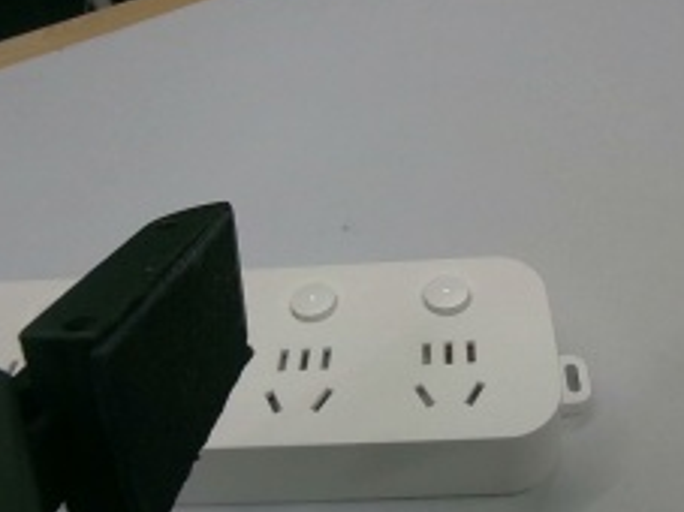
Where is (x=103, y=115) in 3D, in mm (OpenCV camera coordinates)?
(-134, -80, 401)

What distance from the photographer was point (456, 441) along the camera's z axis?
16.7 cm

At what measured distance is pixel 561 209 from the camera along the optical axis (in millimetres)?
270

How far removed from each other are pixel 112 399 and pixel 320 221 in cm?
22.0

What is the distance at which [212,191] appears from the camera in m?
0.325

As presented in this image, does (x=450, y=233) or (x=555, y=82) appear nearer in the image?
(x=450, y=233)

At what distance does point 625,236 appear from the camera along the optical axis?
25.1cm

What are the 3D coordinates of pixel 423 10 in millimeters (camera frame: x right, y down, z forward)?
(56, -166, 441)

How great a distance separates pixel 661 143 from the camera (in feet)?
0.953

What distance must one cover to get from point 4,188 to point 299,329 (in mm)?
226

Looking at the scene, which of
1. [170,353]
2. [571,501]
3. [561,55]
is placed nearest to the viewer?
[170,353]

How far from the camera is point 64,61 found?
46.9cm

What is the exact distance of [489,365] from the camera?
0.182 m

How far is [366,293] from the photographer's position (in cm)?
21.1

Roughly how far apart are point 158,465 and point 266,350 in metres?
0.119

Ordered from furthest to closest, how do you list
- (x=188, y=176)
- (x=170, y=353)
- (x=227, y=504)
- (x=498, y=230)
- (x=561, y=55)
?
(x=561, y=55)
(x=188, y=176)
(x=498, y=230)
(x=227, y=504)
(x=170, y=353)

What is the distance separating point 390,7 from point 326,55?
7.5 centimetres

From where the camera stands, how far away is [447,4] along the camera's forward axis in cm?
44.1

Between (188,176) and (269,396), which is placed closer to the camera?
(269,396)

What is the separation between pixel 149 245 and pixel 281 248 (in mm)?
189

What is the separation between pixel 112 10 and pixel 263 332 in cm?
41.3

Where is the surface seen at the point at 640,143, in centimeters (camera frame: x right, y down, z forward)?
(14.1, -5.4, 29.3)

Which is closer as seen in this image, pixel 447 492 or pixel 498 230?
pixel 447 492
